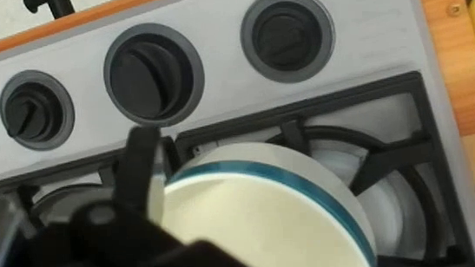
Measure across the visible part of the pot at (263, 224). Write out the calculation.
Actual size ≈ 8.9 cm
Opposite edges: (183, 168), (376, 261)
Size in the image = √((376 − 183)² + (261 − 168)²) = 214 px
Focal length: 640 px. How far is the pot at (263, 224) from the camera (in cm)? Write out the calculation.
Distance = focal length × actual size / size in the image = 640 × 8.9 / 214 = 26.6 cm
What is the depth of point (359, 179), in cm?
32.1
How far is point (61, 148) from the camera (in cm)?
37.4
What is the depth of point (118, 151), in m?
0.363
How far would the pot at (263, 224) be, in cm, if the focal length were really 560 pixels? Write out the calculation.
Distance = focal length × actual size / size in the image = 560 × 8.9 / 214 = 23.3 cm
